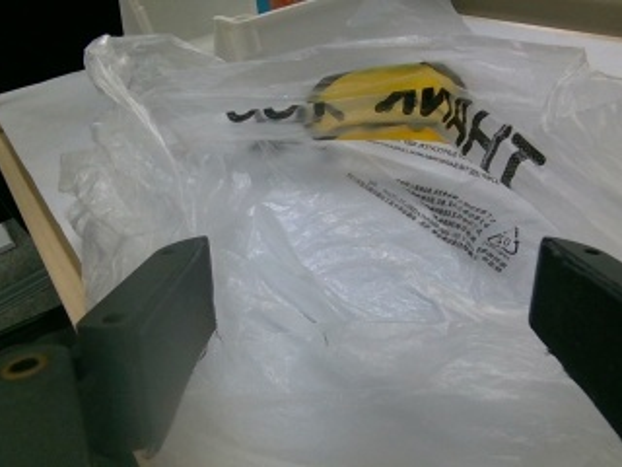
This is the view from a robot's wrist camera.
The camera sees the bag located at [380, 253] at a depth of 21 cm.
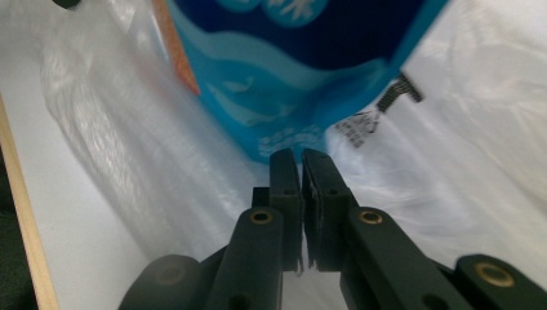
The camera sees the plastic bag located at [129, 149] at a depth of 16 cm.
